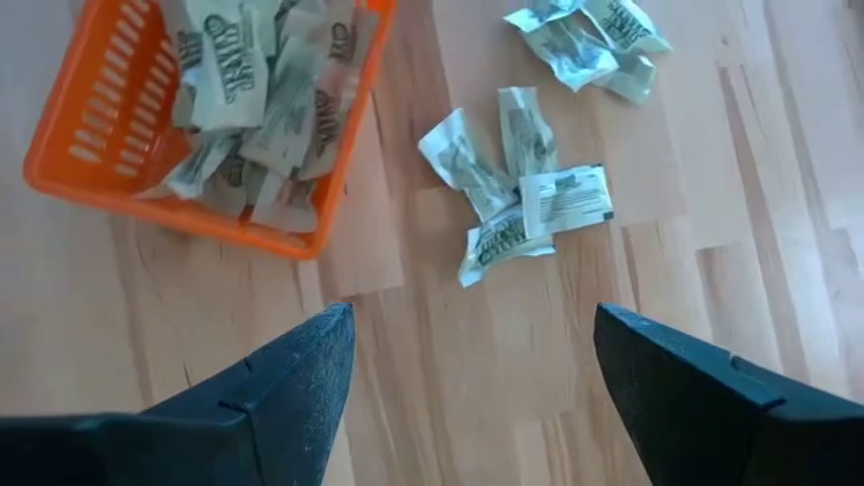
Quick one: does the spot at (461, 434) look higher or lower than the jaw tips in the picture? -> lower
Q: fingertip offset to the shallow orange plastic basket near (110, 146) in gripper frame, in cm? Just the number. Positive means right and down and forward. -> [-15.7, -2.9, 9.9]
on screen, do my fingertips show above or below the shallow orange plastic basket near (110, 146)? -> below
